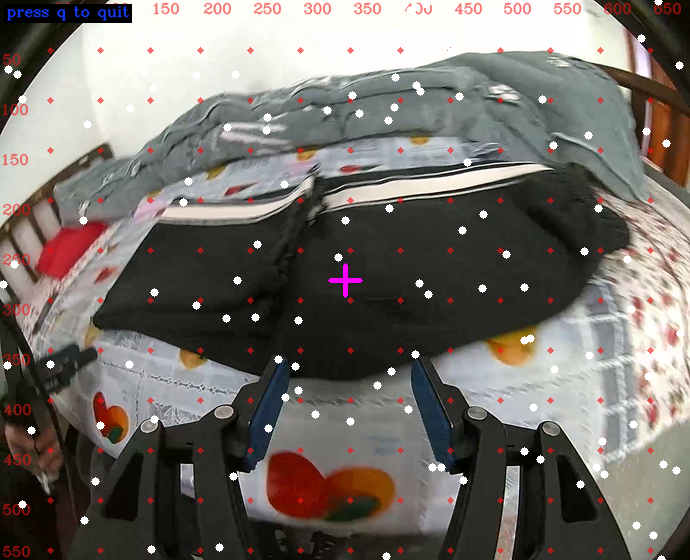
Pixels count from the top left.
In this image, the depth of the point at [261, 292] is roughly 19.8 cm.
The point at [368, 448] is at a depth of 13.9 cm.
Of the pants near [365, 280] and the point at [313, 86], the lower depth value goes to the pants near [365, 280].
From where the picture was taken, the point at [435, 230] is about 22.8 cm away.
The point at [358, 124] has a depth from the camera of 46.2 cm.
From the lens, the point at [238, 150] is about 51.6 cm away.
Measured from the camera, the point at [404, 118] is 44.1 cm away.
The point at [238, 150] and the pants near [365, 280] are 52.6 cm apart.
